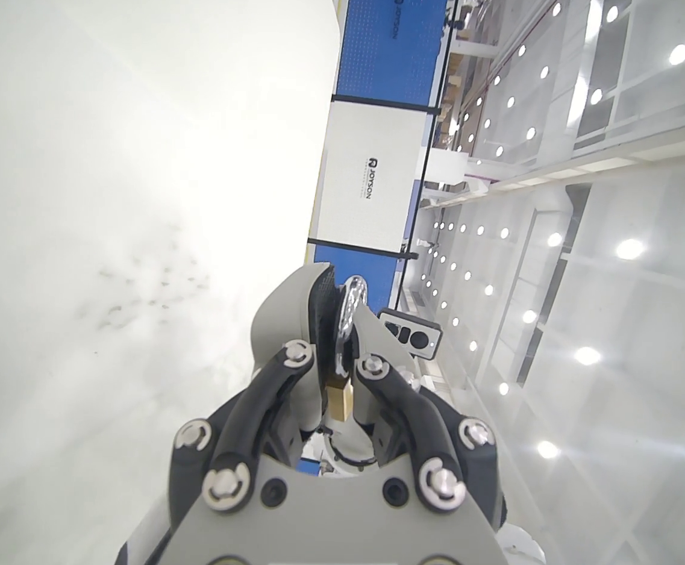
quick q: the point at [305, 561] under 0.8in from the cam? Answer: no
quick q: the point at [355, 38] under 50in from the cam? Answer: no
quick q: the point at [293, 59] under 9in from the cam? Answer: no
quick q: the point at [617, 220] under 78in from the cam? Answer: no
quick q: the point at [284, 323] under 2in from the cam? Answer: no
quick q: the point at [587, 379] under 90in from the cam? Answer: no
